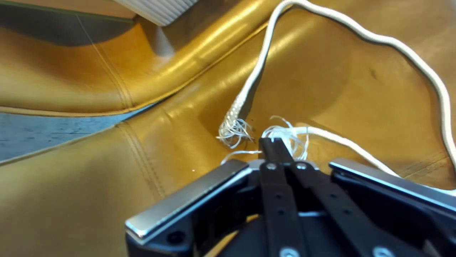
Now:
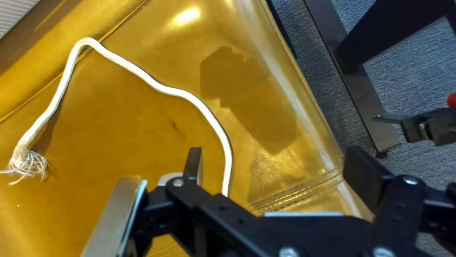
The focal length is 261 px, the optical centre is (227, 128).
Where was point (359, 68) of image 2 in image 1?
hidden
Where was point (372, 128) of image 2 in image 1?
hidden
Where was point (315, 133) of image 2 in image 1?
out of view
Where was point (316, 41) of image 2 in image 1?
hidden
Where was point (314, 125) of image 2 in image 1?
out of view
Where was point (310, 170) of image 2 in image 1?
out of view
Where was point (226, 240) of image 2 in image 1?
on the gripper
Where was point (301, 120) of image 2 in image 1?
out of view
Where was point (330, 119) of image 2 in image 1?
hidden
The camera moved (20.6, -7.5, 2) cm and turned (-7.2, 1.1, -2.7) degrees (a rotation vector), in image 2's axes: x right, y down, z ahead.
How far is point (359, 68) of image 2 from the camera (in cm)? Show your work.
In image 1: hidden, so can't triangulate
Depth ≈ 84.9 cm
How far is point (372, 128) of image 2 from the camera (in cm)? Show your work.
In image 1: hidden, so can't triangulate
Depth ≈ 85.6 cm
